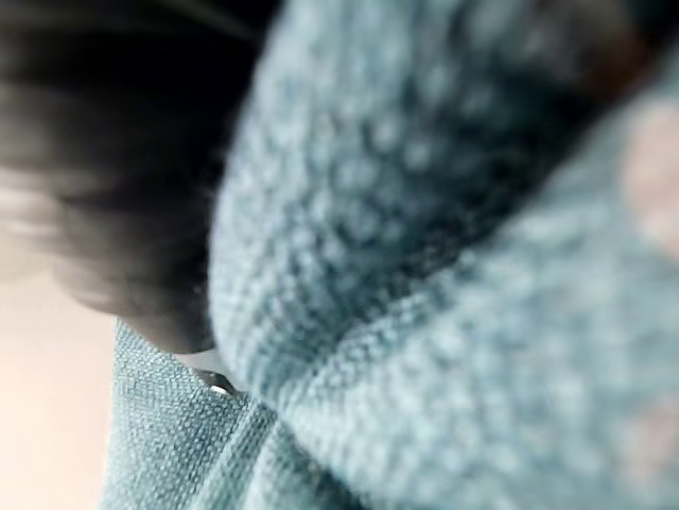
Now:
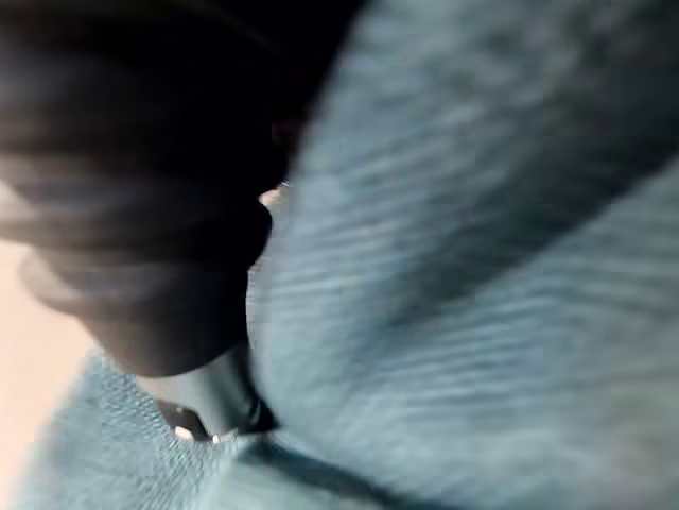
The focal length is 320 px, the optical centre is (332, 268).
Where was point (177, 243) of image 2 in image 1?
on the gripper
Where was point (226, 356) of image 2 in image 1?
on the gripper
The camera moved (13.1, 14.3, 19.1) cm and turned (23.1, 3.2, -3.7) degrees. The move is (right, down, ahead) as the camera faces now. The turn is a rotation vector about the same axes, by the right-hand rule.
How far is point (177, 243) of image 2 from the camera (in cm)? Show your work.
Same point in image 1: it moves with the camera, so can't triangulate
Depth ≈ 6.1 cm
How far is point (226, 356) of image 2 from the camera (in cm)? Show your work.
Same point in image 1: it moves with the camera, so can't triangulate
Depth ≈ 8.1 cm
